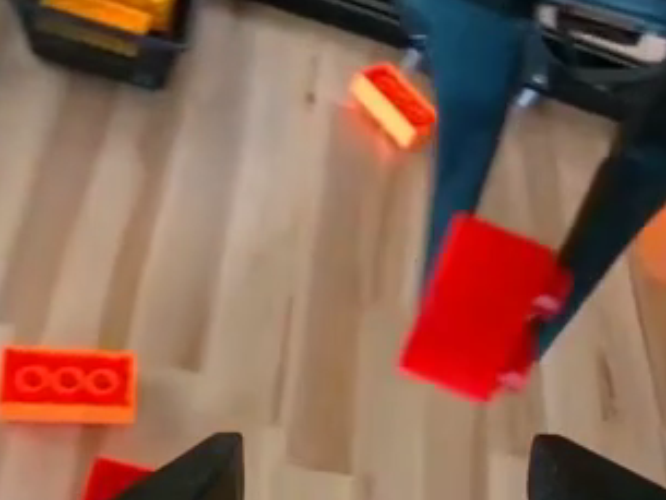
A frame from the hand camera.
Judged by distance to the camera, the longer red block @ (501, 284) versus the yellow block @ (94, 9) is closer.
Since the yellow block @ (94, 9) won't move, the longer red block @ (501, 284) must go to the left in the image to meet it.
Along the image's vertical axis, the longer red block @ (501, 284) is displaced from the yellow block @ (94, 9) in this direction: down.
